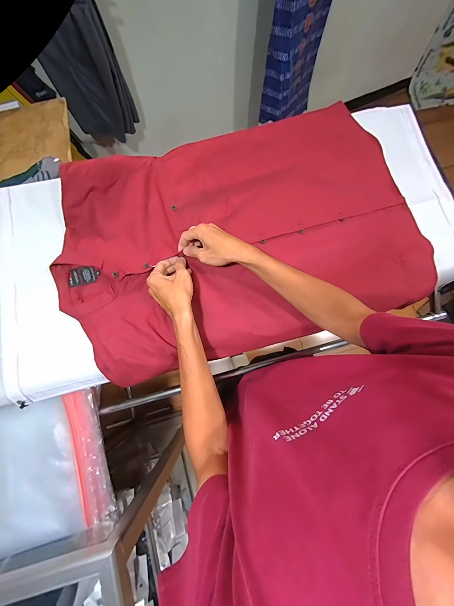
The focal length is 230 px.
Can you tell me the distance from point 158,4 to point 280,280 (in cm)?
145.1

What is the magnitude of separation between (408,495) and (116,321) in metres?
0.467

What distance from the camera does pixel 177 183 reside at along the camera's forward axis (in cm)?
50.0

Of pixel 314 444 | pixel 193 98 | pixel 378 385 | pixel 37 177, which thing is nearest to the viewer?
pixel 314 444

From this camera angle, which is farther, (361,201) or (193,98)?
(193,98)

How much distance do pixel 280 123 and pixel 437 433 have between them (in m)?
0.639

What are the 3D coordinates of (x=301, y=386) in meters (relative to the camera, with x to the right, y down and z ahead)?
(0.117, 0.131, 0.358)

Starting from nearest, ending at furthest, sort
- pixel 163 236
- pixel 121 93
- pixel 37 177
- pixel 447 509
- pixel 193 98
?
pixel 447 509
pixel 163 236
pixel 37 177
pixel 121 93
pixel 193 98

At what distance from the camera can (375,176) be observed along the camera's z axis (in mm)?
513

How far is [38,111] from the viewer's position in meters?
0.669

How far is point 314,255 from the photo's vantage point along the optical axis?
0.500m

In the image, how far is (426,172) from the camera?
503 mm

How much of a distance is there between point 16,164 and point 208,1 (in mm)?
1162

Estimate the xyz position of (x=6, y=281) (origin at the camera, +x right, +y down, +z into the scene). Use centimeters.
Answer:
(-45.7, -4.4, 47.1)

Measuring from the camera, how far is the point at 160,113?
130.6cm

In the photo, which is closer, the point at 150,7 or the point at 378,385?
the point at 378,385

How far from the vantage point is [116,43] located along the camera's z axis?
0.981 meters

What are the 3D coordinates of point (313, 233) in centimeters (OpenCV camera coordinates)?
(19.0, -15.2, 50.0)

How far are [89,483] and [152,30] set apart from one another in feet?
5.696

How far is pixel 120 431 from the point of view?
3.787ft

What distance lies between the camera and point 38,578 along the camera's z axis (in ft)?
1.244

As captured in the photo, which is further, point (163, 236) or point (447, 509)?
point (163, 236)

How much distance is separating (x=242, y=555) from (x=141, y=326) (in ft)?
1.196
